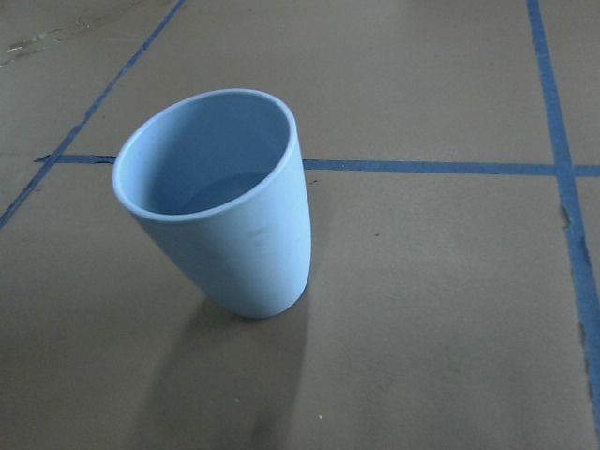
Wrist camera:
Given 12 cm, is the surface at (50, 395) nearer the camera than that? no
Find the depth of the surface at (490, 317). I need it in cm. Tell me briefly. The depth is 22.0 cm.
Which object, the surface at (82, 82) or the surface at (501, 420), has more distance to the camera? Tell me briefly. My answer is the surface at (82, 82).
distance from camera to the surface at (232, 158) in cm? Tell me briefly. The camera is 23.0 cm from the surface at (232, 158).
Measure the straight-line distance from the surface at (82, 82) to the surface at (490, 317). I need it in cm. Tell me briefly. I get 45.5 cm.
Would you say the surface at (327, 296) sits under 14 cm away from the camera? no
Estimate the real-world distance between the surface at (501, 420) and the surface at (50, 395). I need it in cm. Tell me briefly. Roughly 23.1 cm.
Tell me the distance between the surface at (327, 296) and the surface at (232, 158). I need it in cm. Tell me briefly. ~9.3 cm
